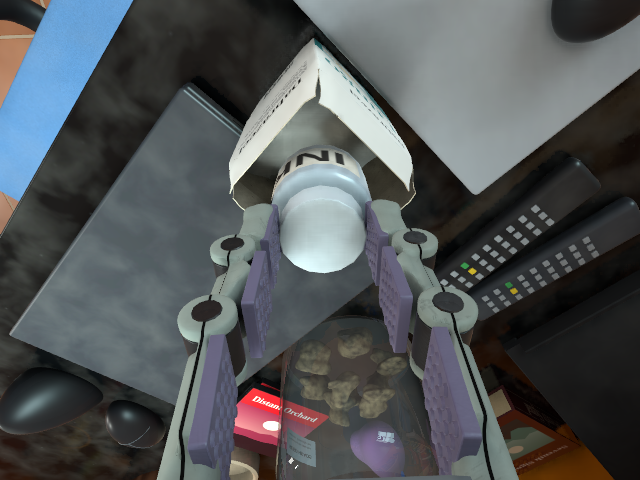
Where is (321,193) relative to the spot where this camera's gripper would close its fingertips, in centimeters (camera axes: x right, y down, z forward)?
(-0.1, -2.2, 0.4)

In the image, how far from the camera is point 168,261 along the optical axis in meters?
0.355

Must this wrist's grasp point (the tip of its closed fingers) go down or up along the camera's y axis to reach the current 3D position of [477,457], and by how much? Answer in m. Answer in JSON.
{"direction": "down", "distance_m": 0.037}

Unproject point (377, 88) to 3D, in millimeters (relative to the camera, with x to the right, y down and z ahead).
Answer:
(41, -109, 267)

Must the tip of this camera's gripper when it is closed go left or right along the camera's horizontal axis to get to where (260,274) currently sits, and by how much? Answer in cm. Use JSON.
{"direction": "left", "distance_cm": 1.9}

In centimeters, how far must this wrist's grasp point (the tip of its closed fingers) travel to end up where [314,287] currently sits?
24.5

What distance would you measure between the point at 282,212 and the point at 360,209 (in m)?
0.032

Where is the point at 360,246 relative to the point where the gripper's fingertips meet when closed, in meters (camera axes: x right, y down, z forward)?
(0.015, -0.001, 0.012)

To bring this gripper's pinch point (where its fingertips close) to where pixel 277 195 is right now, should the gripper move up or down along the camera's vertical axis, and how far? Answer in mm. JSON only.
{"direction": "up", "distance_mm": 23}

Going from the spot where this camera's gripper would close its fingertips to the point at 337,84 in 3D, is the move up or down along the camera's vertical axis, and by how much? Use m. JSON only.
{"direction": "up", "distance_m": 0.079}

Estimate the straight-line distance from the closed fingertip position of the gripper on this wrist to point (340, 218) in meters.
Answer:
0.015

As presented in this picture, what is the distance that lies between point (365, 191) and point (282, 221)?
38 millimetres

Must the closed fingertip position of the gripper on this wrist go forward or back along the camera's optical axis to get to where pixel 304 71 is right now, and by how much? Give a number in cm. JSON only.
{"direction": "forward", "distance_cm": 5.3}

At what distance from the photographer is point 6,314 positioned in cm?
42.4

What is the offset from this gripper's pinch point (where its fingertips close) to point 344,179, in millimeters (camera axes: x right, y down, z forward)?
(9, -29, 13)

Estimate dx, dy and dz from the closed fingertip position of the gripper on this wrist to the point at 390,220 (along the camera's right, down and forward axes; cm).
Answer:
(2.4, -1.1, -0.6)

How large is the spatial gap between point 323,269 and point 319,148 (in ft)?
0.187

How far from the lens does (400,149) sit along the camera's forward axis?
199 mm

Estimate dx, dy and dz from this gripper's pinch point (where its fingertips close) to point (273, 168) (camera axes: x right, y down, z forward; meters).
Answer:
(-0.030, -0.048, 0.093)

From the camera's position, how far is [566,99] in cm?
27.5
